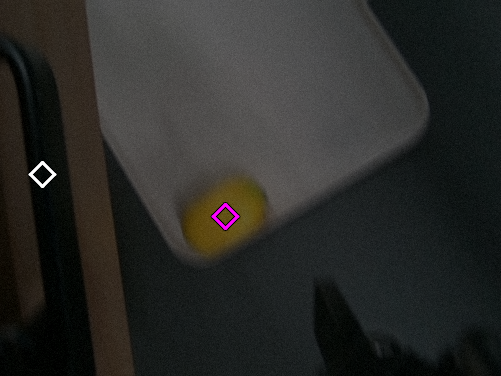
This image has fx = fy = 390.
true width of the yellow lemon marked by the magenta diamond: 0.048 m
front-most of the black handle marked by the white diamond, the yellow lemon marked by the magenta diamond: the black handle
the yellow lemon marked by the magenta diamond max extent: 0.080 m
